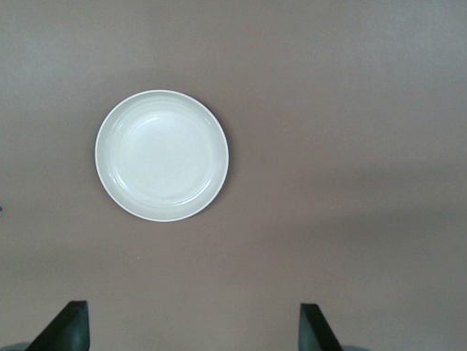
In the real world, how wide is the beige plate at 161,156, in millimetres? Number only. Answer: 201
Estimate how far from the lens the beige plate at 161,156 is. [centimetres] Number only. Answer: 55.4
